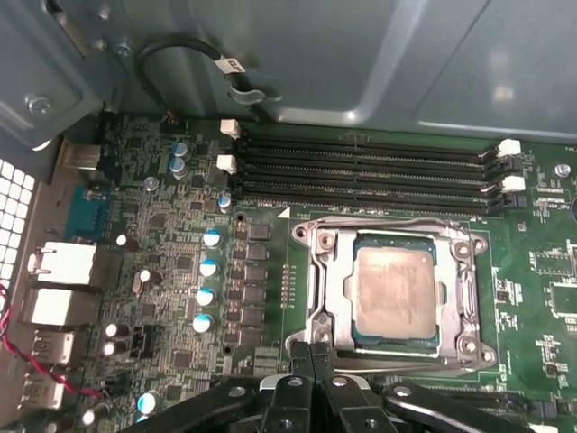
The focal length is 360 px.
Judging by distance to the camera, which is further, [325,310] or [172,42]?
[325,310]

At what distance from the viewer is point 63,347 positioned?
156 mm

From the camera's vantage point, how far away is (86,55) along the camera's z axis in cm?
13.4

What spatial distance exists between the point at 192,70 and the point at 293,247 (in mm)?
98

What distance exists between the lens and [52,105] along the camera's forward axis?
13.2 centimetres

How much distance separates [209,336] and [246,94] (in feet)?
0.398

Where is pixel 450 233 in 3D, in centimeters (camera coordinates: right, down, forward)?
(8.6, 0.7, 18.7)

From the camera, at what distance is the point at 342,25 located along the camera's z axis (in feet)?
0.460

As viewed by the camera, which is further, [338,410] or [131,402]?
[131,402]

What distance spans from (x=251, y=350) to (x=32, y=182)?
12.2 centimetres

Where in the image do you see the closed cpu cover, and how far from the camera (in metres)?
(394, 233), 0.183 metres

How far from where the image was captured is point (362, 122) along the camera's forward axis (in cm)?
20.0

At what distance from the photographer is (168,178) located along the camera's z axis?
0.634 ft

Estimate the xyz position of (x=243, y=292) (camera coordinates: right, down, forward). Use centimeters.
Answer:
(-2.0, 3.5, 17.3)

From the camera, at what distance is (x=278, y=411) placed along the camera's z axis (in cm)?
9.0

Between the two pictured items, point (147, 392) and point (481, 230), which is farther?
point (481, 230)

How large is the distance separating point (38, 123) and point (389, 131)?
17.0 centimetres

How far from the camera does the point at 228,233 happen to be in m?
0.186
